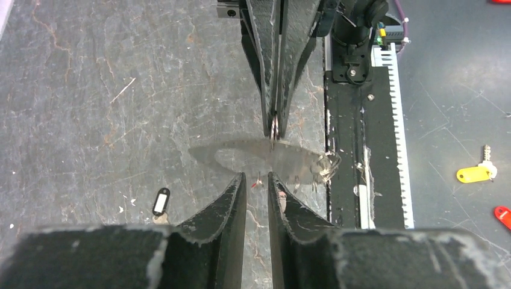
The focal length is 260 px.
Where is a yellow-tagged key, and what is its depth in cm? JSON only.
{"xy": [476, 174], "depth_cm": 40.5}
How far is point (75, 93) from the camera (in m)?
0.520
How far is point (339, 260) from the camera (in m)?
0.032
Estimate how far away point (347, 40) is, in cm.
46.5
